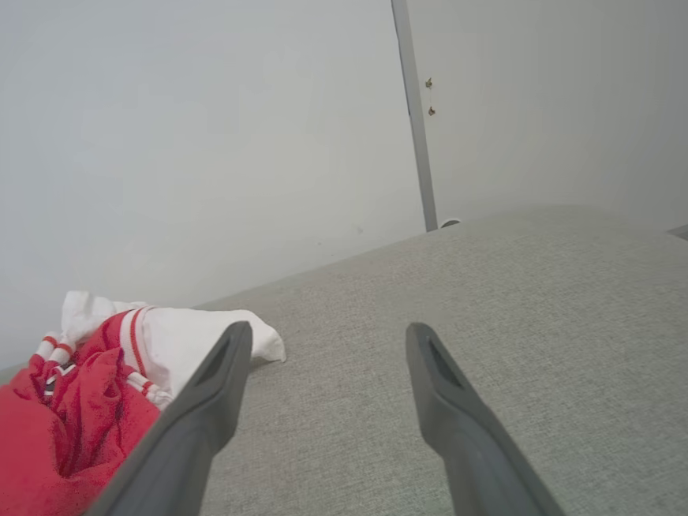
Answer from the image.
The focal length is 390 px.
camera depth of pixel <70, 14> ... 39.3 centimeters.
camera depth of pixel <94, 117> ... 43.4 centimeters.
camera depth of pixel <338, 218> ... 55.2 centimeters.
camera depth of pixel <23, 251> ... 47.4 centimeters.
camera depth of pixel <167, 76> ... 43.6 centimeters.
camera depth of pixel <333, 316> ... 30.4 centimeters.
